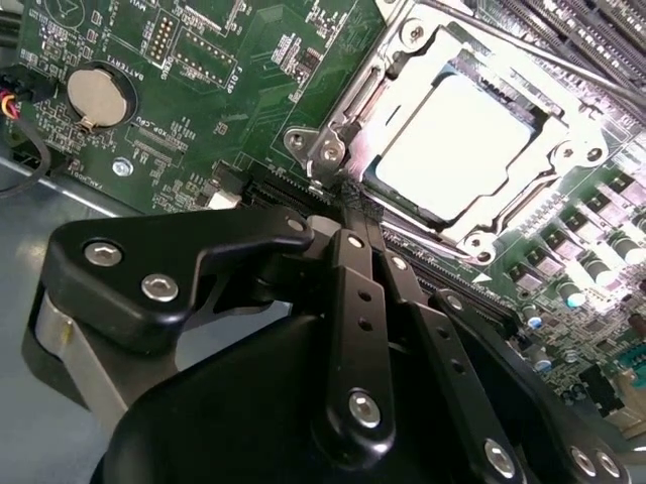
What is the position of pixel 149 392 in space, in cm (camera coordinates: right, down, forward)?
(-2.6, 2.3, 6.0)

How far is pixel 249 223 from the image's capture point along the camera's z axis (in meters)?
0.103

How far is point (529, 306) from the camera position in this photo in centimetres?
18.7

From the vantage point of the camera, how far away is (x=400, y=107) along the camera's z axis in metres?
0.133

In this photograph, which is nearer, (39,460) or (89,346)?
(89,346)

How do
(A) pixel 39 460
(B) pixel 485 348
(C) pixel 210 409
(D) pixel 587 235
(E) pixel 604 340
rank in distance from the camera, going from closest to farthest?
1. (C) pixel 210 409
2. (B) pixel 485 348
3. (D) pixel 587 235
4. (E) pixel 604 340
5. (A) pixel 39 460

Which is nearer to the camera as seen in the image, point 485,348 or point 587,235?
point 485,348

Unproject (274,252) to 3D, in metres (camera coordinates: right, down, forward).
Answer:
(-0.012, 0.003, 0.104)

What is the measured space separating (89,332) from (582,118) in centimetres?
15.8

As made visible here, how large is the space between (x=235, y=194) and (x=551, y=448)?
11.4cm

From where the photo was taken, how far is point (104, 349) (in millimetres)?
68

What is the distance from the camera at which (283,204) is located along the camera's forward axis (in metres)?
0.159

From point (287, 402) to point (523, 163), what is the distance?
0.121 metres

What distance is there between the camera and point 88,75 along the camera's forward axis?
0.131m

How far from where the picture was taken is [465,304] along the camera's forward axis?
0.393 ft

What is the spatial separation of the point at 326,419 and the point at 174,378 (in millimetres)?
25

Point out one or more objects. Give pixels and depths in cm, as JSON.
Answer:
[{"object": "silver cpu cover", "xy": [404, 55], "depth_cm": 12.5}, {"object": "hinge bracket", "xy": [325, 150], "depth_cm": 14.2}, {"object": "coin battery", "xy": [97, 96], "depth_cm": 13.5}]

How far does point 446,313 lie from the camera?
4.37 inches
